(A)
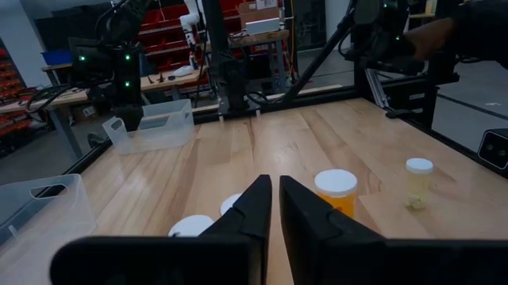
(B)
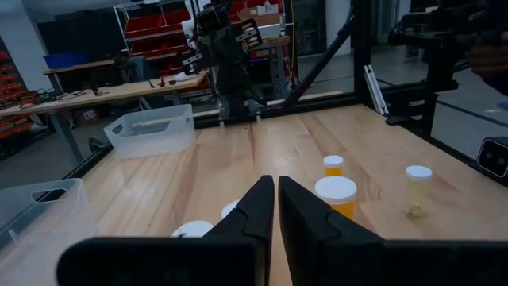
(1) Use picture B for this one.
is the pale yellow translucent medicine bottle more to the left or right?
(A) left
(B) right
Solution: (B)
